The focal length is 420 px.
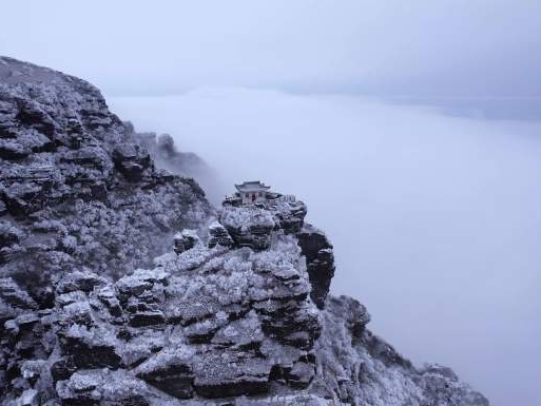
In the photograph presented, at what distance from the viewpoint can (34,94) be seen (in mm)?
60940

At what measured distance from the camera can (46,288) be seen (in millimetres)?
46169

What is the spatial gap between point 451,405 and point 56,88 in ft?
234

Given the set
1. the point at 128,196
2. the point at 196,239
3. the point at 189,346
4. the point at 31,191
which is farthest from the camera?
the point at 128,196

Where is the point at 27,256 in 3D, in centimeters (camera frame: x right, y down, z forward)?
(-2842, 631, 4861)

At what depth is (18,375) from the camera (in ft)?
139

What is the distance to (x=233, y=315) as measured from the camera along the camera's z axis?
109ft

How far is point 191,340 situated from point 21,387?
68.8ft

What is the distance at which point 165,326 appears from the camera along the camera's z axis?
109 ft

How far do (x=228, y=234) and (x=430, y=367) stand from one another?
41.8m

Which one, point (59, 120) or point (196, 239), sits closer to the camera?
point (196, 239)

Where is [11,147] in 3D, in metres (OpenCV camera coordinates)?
(-33.25, -7.14, 53.11)

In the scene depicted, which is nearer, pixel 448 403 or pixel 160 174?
pixel 448 403

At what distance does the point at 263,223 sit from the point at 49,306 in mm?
27075

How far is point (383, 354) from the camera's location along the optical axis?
59.8 meters

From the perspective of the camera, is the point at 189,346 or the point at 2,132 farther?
the point at 2,132

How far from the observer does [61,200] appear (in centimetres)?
5579

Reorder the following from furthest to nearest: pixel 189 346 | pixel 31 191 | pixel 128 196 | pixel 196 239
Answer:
pixel 128 196 → pixel 31 191 → pixel 196 239 → pixel 189 346

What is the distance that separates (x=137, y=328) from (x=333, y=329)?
26.8 meters

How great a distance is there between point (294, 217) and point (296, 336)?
60.8 feet

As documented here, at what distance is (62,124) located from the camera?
60.8 metres

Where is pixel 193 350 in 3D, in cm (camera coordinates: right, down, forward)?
(-580, 1109, 3158)

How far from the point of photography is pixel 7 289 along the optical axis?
45.3 m
